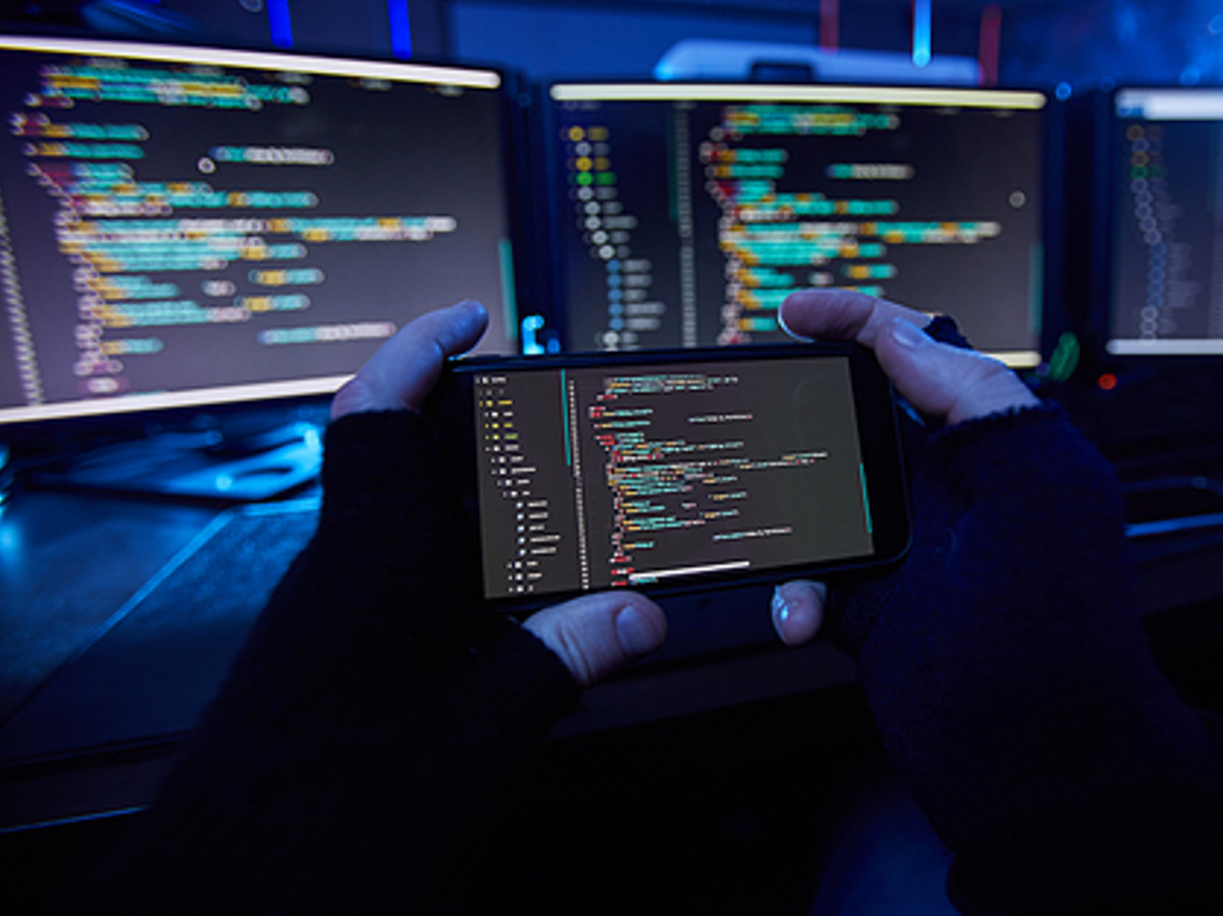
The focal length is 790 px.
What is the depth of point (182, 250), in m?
0.684
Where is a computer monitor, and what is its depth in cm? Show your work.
Location: (791, 206)
Edge pixels: (551, 206), (1043, 206)
Size in pixels = 1043 − 551 = 492 px
Physical size ≈ 52.0 cm
Depth = focal length × physical size / size in pixels = 790 × 52.0 / 492 = 83.5 cm
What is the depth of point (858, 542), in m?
0.556
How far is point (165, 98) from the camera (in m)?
0.658
